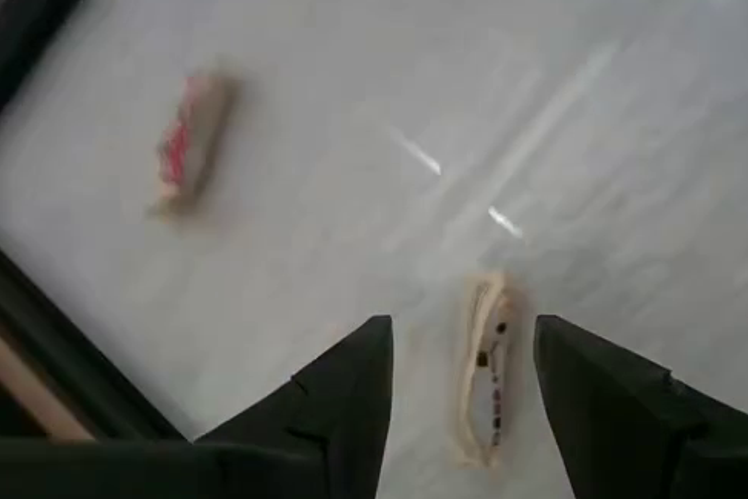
Input: For a straight-on approach to the reddish-printed bar at <194, 145>, what lateral and vertical repositioning does the gripper need first? I need it in inches.
Output: 4.4 to the left, then 1.1 up
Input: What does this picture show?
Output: It shows a blurry close view of two small wrapped items on a pale grey surface, with black gripper fingers at the bottom.
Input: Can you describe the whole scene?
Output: Two small, tan-edged wrapped items lie on a pale, slightly shiny surface, one with red markings at the upper left and one with dark markings near the bottom. Black gripper fingers reach in from the bottom on either side of the lower item. Dark edges and a bit of brown show along the left side.
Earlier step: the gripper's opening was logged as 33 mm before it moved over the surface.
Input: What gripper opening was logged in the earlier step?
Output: The logged gripper opening was 33 mm.
Input: The pale cream candy bar at <487, 369> relative to the end effector axis, up/down, as seen from the wrist camera? I need it in inches.
Output: 2.2 down
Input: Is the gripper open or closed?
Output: It is open.
